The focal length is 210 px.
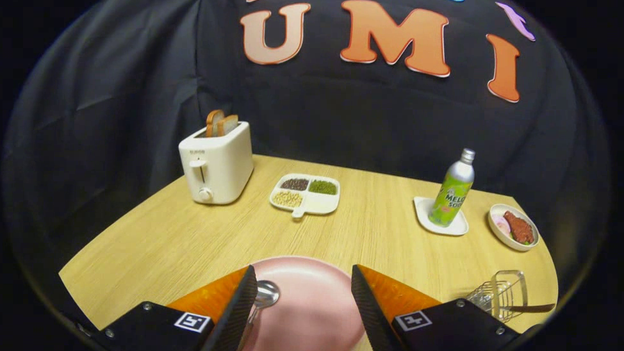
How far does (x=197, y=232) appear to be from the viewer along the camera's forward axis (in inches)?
14.47

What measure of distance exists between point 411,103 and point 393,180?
0.299 meters

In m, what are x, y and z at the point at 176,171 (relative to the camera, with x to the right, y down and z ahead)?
(-0.629, -0.026, 0.834)

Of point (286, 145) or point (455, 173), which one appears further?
point (286, 145)

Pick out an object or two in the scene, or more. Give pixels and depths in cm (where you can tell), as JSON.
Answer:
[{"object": "green bottle", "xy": [452, 188], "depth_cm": 36.6}, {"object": "thin dark handle", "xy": [530, 308]}, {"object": "pink plate", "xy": [312, 323], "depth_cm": 21.1}, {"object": "white tray", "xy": [305, 194], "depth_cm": 50.6}, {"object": "wire cutlery holder", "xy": [498, 294]}, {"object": "wooden tabletop", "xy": [197, 241], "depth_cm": 34.6}]

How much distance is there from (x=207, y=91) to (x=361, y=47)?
0.667m

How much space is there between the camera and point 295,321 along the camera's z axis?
214mm

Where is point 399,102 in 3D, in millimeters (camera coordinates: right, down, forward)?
(288, -278, 610)

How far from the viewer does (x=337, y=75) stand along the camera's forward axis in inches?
25.04

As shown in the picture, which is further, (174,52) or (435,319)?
(174,52)

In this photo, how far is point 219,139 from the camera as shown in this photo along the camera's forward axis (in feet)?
1.329

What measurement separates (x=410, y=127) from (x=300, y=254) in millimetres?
574

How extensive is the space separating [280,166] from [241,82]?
0.468 m

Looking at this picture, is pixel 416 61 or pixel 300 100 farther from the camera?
pixel 300 100

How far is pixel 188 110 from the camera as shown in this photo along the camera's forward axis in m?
0.774

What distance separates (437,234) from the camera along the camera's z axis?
1.283ft

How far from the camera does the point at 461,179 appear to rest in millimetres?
347

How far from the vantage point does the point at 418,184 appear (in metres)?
0.613
